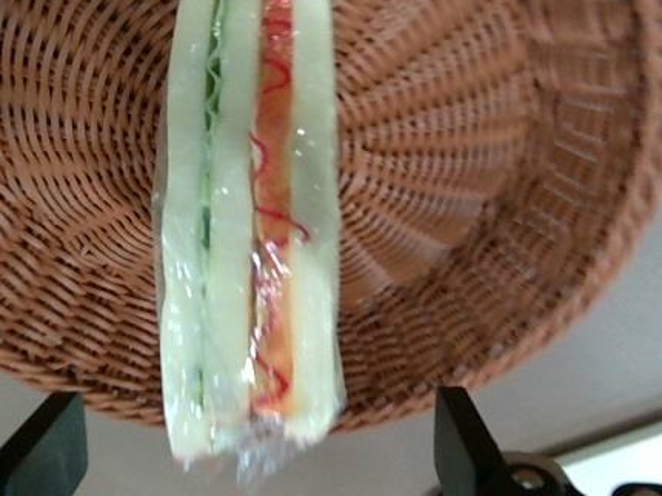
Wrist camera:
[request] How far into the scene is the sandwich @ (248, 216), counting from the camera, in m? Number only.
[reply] 0.176
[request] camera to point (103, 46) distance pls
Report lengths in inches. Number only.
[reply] 8.3
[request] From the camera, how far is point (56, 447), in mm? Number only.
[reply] 133
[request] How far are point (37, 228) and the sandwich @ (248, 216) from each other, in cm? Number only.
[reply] 13.7
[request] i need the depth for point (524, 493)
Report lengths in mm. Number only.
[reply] 105
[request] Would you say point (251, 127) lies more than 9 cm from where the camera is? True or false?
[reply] true
